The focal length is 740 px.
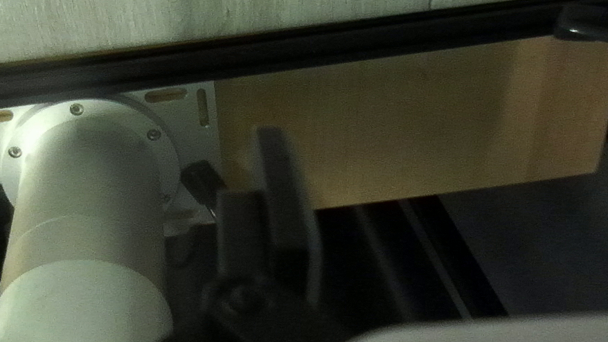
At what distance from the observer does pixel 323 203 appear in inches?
22.92

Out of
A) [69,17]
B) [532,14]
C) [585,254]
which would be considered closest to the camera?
[69,17]

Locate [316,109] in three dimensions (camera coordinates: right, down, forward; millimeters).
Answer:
(8, -43, 530)

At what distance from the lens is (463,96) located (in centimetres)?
54.7

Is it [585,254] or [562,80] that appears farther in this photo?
[585,254]

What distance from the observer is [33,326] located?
13.93 inches

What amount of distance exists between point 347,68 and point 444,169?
4.87 inches

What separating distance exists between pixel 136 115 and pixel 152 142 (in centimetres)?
2.1

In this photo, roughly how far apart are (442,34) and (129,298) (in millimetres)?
272

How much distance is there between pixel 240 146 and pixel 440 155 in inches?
5.97

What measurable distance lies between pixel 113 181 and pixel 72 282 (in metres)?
0.080

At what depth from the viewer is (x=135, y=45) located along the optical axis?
18.79 inches

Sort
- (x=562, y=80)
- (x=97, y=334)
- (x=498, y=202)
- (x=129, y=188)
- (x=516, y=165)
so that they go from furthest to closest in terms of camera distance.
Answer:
(x=498, y=202), (x=516, y=165), (x=562, y=80), (x=129, y=188), (x=97, y=334)

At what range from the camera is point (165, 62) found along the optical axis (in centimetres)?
47.8

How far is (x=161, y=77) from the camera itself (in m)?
0.479

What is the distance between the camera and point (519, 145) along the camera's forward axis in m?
0.585

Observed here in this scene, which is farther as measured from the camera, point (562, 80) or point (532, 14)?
point (562, 80)

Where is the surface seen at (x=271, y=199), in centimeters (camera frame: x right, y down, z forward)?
(-0.6, 0.5, 12.5)

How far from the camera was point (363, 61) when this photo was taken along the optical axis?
1.630 feet

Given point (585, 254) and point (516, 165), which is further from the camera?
point (585, 254)

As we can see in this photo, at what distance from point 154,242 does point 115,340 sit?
0.081 metres

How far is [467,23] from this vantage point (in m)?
0.504

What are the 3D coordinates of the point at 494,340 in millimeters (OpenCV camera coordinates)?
(20, 18, 85)
